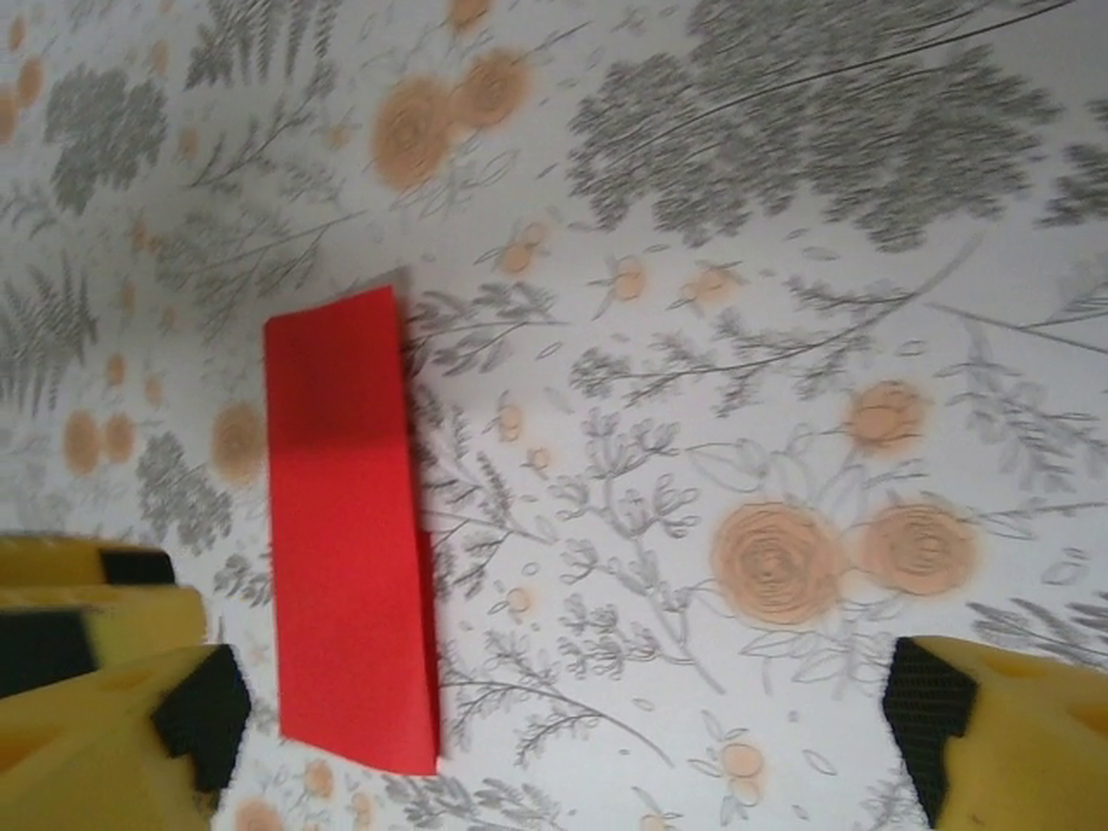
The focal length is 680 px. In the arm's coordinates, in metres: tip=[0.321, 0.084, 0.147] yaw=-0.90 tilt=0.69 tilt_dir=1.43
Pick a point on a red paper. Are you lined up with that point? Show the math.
Red paper: pixel (352, 558)
Where the gripper would land if it went straight down: (776, 539)
Error right in the picture ≈ -0.178 m
Error up in the picture ≈ -0.017 m
Picture right, in the arm's axes = (cos(yaw), sin(yaw)) = (cos(-0.90), sin(-0.90)) = (0.622, -0.783)
Picture up, in the arm's axes = (-sin(yaw), cos(yaw)) = (0.783, 0.622)
Move = error right × picture right + error up × picture up = -0.178 × (0.622, -0.783) + (-0.017) × (0.783, 0.622) = (-0.124, 0.129) m
Target = tip + move = (0.321, 0.084) + (-0.124, 0.129) = (0.197, 0.213) m
Length of the move = √((-0.124)² + 0.129²) = 0.179 m
Lined up (within 0.02 m)? 0.179 ≥ 0.02, so no
